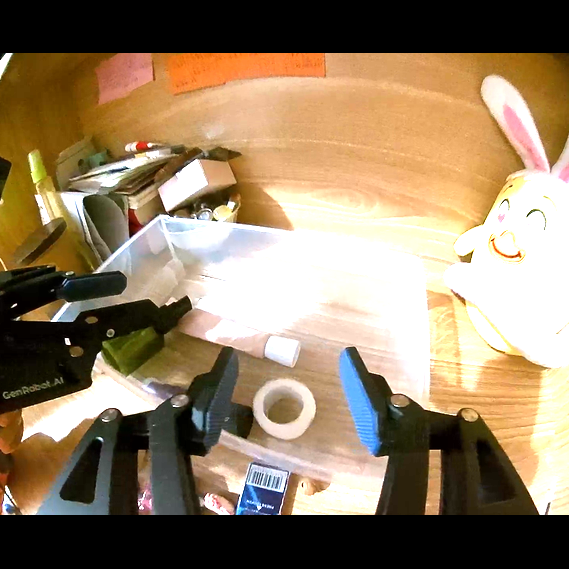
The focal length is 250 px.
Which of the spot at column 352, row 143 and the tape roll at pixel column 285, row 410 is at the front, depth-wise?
the tape roll at pixel column 285, row 410
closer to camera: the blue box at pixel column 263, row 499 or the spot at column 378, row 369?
the blue box at pixel column 263, row 499
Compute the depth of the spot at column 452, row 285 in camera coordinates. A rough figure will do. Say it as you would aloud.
eight inches
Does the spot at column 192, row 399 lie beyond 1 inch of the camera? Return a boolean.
true
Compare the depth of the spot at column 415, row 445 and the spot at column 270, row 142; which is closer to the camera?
the spot at column 415, row 445
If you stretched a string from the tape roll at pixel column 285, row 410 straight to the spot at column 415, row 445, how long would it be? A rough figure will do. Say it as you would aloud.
five inches
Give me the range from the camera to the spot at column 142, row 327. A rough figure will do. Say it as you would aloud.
five inches
